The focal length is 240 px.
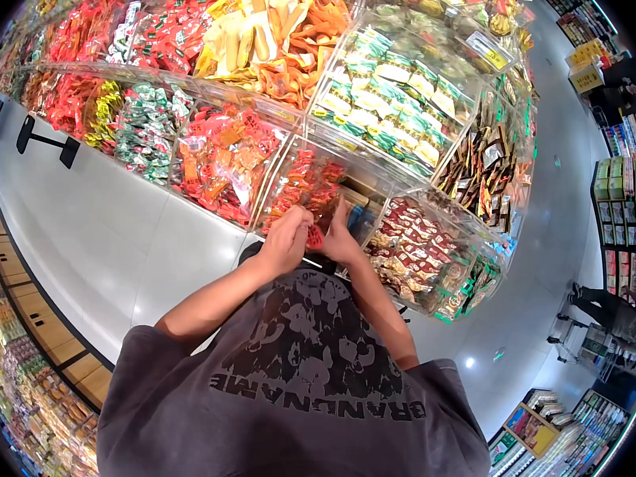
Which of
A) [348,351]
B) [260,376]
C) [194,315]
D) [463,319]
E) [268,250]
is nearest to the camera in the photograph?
[260,376]

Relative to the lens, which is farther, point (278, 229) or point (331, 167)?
point (331, 167)

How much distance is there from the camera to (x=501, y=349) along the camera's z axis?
1775 millimetres

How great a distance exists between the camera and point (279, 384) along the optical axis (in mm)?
205

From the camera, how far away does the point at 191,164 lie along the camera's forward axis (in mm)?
480

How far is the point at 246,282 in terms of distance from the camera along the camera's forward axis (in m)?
0.39

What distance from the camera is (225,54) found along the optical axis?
1.052 ft

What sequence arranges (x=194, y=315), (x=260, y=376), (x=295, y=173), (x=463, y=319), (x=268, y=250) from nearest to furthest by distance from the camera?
(x=260, y=376), (x=194, y=315), (x=268, y=250), (x=295, y=173), (x=463, y=319)

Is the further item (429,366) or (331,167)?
(331,167)

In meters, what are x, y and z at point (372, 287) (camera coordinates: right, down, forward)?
(0.103, 0.090, 0.439)

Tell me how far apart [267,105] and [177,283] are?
1407mm

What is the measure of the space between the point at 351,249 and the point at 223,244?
119.7 cm

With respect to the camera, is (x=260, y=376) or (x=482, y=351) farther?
(x=482, y=351)

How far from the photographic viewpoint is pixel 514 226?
633 millimetres

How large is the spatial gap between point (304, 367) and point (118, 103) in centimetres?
88.5

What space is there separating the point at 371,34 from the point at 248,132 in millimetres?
312

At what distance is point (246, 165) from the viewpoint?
45.1 centimetres

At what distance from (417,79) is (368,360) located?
18.00 inches

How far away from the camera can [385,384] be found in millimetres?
231

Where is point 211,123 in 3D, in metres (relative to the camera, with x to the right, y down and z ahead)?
(-0.234, -0.257, 0.461)

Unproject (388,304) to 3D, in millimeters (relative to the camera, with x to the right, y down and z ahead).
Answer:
(128, 120, 420)

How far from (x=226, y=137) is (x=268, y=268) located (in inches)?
11.23

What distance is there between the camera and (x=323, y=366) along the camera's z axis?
10.07 inches
